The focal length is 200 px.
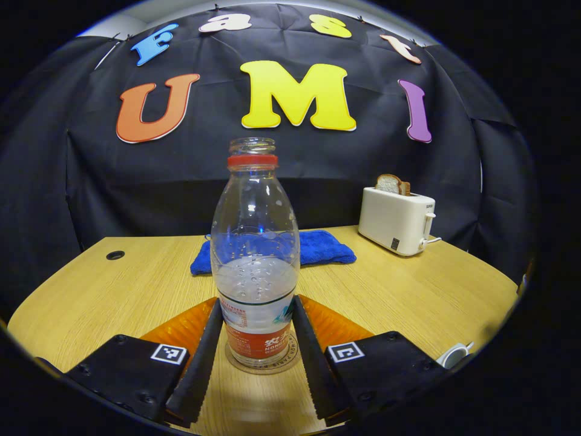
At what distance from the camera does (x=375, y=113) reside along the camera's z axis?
48.5 centimetres

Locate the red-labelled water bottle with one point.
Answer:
(255,260)

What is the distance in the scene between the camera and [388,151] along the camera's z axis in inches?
20.84

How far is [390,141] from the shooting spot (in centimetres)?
51.9

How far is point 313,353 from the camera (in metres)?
0.07

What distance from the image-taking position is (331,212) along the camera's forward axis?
56.5cm

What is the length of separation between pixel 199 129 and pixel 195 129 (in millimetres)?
13

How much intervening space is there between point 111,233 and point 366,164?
849 millimetres

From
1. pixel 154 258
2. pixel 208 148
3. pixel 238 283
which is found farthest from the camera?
pixel 208 148

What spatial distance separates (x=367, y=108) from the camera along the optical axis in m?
0.48

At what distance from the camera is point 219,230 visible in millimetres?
101

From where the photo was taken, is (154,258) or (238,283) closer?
(238,283)

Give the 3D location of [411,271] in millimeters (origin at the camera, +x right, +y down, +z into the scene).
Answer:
(251, 118, 323)

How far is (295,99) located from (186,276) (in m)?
0.56

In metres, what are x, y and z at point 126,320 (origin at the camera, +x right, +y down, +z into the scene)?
(-0.221, 0.167, 0.159)

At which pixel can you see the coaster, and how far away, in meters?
(261, 367), 0.129 meters

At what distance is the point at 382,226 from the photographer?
438mm

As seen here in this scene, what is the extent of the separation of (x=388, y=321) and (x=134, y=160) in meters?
0.69
